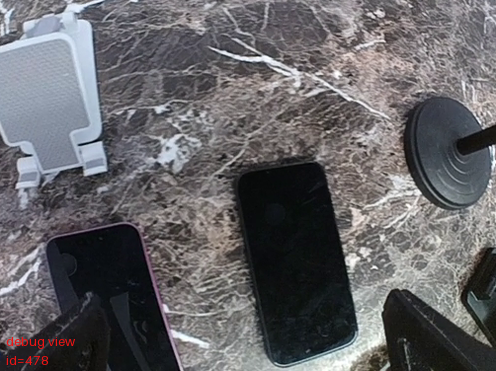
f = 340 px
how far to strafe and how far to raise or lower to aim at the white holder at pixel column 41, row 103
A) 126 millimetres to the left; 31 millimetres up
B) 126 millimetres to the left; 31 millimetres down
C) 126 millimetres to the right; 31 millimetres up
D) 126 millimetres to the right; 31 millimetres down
A)

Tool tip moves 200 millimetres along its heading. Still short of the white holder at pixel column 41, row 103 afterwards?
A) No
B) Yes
A)

